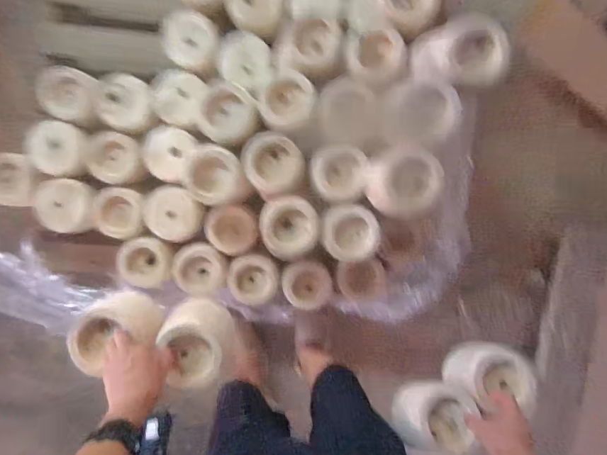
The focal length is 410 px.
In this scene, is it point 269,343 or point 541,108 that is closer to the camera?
point 269,343

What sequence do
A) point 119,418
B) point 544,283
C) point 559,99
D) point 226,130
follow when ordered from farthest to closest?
point 559,99
point 544,283
point 226,130
point 119,418

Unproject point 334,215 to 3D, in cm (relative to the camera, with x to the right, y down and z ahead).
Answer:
(6.6, -2.6, 88.8)

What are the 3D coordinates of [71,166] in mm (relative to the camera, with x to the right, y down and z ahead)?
(-559, -147, 955)

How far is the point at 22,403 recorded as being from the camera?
49.75 inches

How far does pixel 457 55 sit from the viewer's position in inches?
30.49

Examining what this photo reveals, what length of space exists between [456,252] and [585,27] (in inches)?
27.98

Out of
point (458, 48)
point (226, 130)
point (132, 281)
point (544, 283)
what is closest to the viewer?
point (458, 48)

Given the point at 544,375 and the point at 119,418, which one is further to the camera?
the point at 544,375

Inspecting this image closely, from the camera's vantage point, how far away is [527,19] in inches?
50.96

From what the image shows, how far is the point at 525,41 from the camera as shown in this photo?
1.33 metres

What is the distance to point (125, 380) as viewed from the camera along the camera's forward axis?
1.942 ft

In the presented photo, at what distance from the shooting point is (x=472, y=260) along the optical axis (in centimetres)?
129.2

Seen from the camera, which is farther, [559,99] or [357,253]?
[559,99]

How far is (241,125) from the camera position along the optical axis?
33.37 inches

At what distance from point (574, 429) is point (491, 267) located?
0.53 meters

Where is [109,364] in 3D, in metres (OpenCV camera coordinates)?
(-0.300, 0.212, 0.615)

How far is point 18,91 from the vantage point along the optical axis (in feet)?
4.35

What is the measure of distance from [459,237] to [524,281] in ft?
0.85

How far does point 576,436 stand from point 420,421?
2.780 feet

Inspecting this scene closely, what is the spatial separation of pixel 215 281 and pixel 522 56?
1.23 meters

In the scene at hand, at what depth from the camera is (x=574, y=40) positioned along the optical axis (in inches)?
46.51

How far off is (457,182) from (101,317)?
0.87m
